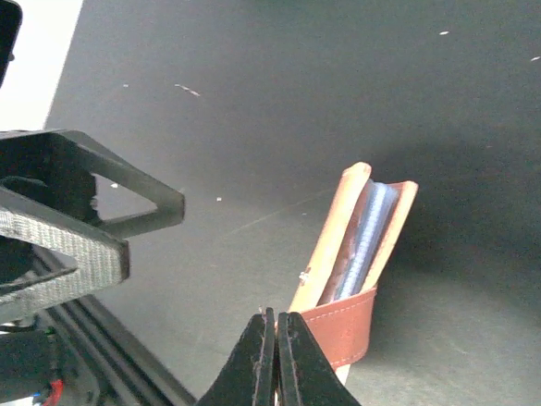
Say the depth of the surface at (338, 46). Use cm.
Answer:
Depth: 23 centimetres.
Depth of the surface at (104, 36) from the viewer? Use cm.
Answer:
45 centimetres or so.
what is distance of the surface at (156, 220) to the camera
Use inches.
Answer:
Somewhere near 7 inches.
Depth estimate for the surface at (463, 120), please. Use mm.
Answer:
It's roughly 181 millimetres from the lens.
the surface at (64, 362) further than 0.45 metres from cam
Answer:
no
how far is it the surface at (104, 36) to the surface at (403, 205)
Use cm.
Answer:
I'd say 46 centimetres.
